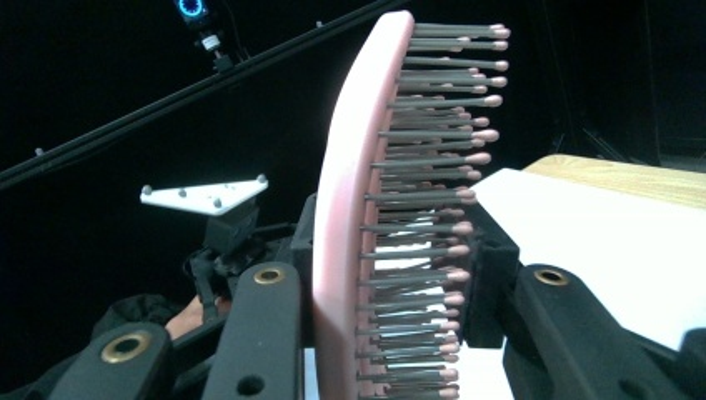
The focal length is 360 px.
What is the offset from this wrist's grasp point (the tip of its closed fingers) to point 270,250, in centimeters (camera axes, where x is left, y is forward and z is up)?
(7.9, 19.9, -3.8)

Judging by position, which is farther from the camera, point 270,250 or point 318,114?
point 318,114

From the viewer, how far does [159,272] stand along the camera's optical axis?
1136 mm

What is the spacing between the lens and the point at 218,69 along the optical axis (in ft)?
3.311

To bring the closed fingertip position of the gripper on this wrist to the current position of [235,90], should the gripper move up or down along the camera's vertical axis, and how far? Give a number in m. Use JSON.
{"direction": "up", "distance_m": 0.320}

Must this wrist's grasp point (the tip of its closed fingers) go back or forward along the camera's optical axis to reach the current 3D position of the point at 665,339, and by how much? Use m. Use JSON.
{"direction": "forward", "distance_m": 0.149}

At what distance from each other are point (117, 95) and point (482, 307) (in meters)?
1.169

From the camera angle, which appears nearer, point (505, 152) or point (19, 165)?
point (19, 165)

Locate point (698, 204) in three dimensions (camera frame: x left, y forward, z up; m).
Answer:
(-0.370, 0.384, -0.005)

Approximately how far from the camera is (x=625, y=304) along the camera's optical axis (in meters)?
0.298

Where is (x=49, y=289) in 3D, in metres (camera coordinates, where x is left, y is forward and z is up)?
(0.890, 1.055, -0.264)

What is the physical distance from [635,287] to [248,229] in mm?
334

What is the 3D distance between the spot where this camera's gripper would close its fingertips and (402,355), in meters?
0.042

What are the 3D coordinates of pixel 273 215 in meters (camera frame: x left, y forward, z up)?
(0.260, 1.206, -0.055)

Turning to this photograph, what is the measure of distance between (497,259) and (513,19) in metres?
1.429

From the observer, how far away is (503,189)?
0.544 metres

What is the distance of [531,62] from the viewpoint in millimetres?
1306

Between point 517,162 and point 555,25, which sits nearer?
point 555,25

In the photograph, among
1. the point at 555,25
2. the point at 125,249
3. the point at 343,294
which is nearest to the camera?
the point at 343,294

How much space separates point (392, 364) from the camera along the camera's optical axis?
8.0 centimetres

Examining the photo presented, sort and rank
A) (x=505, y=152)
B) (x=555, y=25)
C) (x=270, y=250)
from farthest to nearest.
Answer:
(x=505, y=152), (x=555, y=25), (x=270, y=250)

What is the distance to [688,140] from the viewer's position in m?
1.312

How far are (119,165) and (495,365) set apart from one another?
3.539ft

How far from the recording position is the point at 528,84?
52.39 inches

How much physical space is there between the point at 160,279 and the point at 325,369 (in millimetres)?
1249

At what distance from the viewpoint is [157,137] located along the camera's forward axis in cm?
101.9

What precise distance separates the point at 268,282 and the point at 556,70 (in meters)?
1.478
